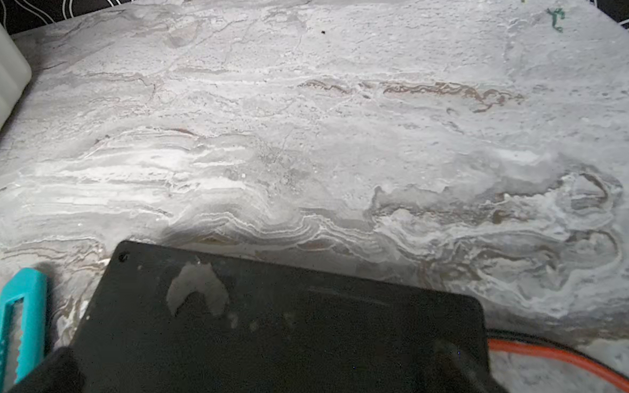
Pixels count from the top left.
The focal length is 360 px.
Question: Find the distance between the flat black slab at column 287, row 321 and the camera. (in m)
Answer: Roughly 0.131 meters from the viewpoint.

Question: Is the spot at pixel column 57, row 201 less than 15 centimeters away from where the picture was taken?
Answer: no

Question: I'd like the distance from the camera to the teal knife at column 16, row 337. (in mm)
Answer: It's 153 millimeters away.

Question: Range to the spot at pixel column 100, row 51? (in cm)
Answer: Close to 28.4 centimeters.

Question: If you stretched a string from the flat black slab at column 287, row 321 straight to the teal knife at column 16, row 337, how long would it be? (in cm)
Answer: 13.3 centimeters or so.

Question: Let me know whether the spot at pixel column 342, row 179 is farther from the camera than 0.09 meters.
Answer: yes

